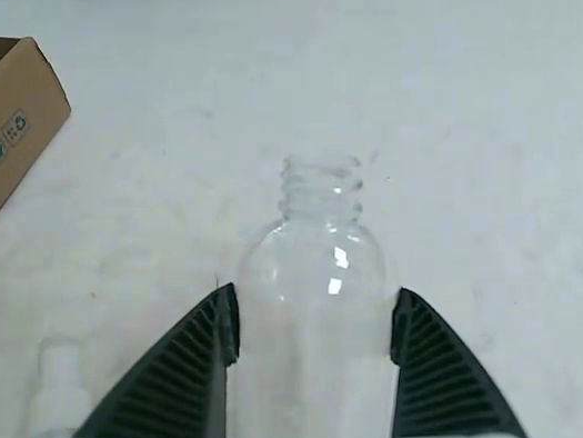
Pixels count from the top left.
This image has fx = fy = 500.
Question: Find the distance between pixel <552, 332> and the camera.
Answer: 7.7 in.

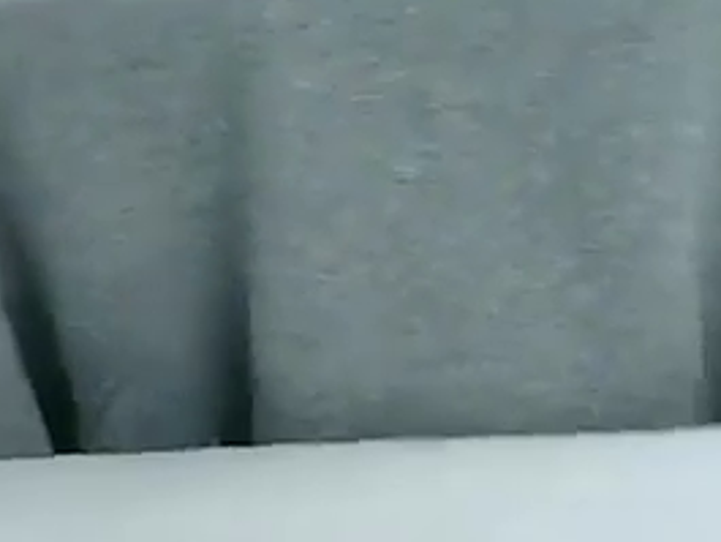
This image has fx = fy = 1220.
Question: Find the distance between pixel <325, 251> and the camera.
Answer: 18.5 in.

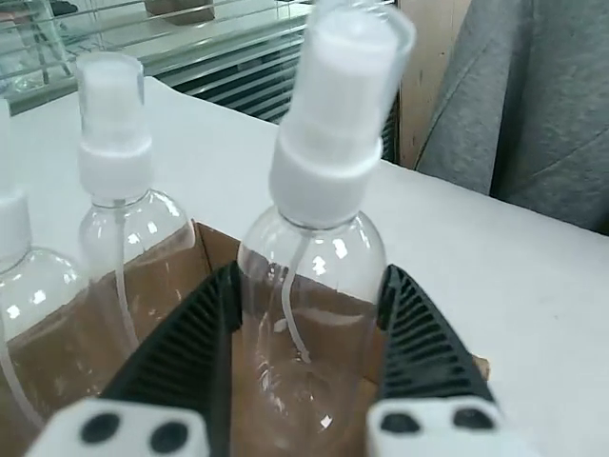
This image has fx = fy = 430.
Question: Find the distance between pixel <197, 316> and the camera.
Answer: 4.2 in.

